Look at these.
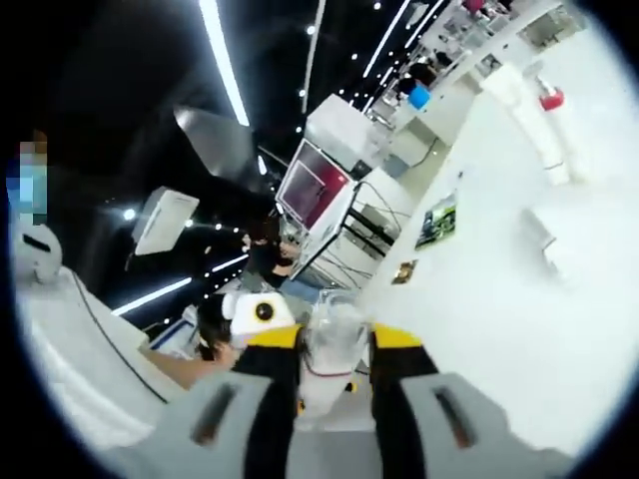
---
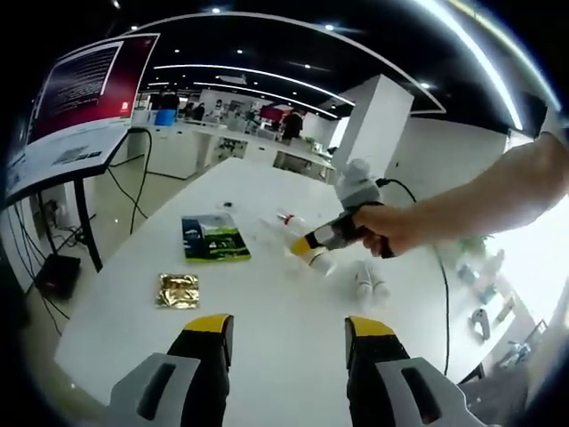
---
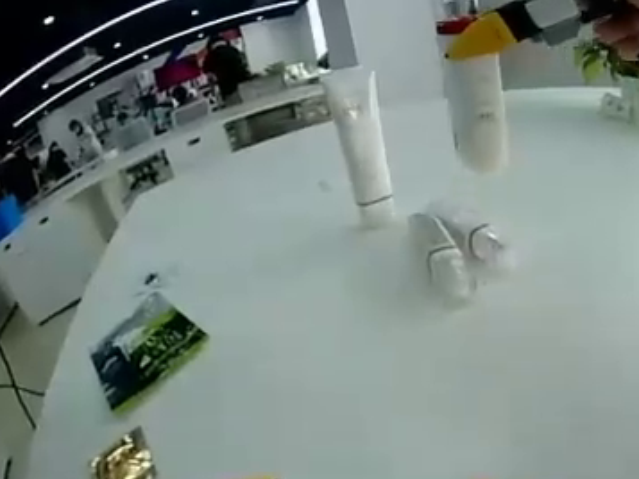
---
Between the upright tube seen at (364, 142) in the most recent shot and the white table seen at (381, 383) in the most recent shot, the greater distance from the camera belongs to the upright tube.
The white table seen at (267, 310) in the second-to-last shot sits 0.25 meters from the camera.
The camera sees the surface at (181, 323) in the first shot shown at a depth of 3.75 meters.
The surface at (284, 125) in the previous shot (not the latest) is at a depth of 3.85 meters.
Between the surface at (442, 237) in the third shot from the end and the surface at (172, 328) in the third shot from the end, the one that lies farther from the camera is the surface at (172, 328) in the third shot from the end.
